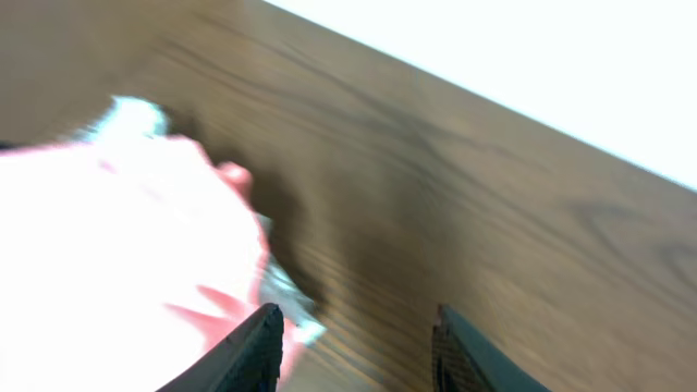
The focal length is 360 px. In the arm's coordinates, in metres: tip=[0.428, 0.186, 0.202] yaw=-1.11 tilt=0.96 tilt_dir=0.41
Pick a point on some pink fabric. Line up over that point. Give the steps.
Pink fabric: at (134, 255)
Where the gripper would land: (326, 367)
Gap right in the image ≈ -0.112 m
Gap up in the image ≈ 0.048 m
Image right, in the arm's axes = (cos(yaw), sin(yaw)) = (cos(-1.11), sin(-1.11)) = (0.445, -0.896)
Image up, in the arm's axes = (-sin(yaw), cos(yaw)) = (0.896, 0.445)
Move = gap right · image right + gap up · image up = -0.112 · (0.445, -0.896) + 0.048 · (0.896, 0.445) = (-0.007, 0.122) m
Goal = tip + move = (0.428, 0.186) + (-0.007, 0.122) = (0.421, 0.308) m
Distance to move = √((-0.007)² + 0.122²) = 0.122 m
Already lined up (within 0.02 m)? 0.122 ≥ 0.02, so no
